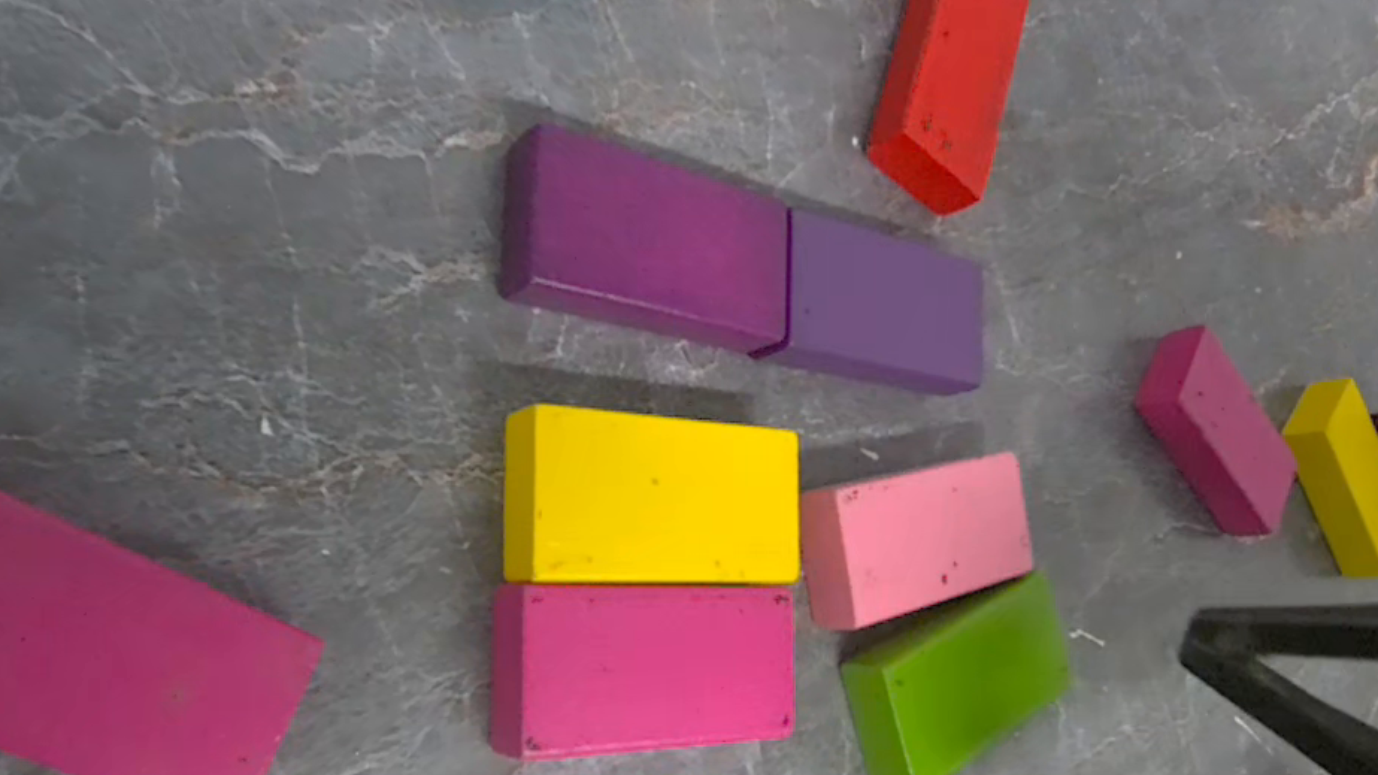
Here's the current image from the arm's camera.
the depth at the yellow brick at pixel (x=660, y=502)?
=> about 19.1 centimeters
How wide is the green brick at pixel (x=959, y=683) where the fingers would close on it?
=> about 3.3 centimeters
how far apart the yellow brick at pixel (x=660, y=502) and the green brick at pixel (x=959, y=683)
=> about 8.8 centimeters
